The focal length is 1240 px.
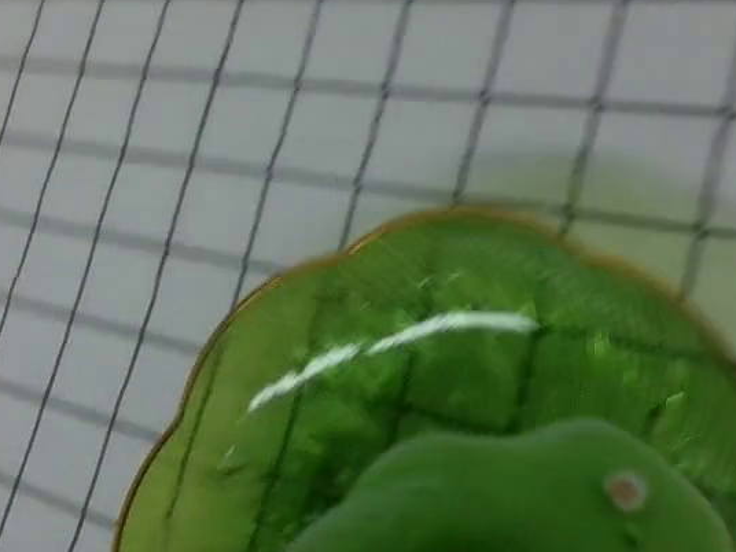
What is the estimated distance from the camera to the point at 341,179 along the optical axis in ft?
1.581

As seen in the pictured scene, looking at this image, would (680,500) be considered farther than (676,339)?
No

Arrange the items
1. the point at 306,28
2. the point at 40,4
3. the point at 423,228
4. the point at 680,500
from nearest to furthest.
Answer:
the point at 680,500 → the point at 423,228 → the point at 306,28 → the point at 40,4

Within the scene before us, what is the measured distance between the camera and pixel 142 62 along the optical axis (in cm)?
58.0

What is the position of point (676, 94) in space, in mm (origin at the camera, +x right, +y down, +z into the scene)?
(99, -58, 400)

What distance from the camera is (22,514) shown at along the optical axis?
53.5 centimetres

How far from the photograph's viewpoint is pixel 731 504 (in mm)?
332

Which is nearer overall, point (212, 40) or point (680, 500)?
point (680, 500)

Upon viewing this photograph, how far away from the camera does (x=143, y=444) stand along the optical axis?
1.652 ft

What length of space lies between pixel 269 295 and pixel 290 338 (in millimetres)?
18

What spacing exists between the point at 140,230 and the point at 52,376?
75 millimetres

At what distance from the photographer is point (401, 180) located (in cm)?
46.2

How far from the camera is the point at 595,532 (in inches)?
4.12

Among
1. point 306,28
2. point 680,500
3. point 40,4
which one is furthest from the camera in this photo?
point 40,4

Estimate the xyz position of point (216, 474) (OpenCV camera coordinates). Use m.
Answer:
(-0.054, 0.071, 0.447)

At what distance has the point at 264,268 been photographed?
1.617 feet

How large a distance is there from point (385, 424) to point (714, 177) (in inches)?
5.42

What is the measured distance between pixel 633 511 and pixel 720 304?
0.273 meters

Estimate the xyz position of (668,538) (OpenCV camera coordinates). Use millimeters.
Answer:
(26, 23, 107)

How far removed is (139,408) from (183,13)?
0.595ft

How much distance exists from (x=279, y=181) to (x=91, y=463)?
0.460ft

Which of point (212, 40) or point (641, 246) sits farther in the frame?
point (212, 40)

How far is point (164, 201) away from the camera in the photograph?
0.542 meters
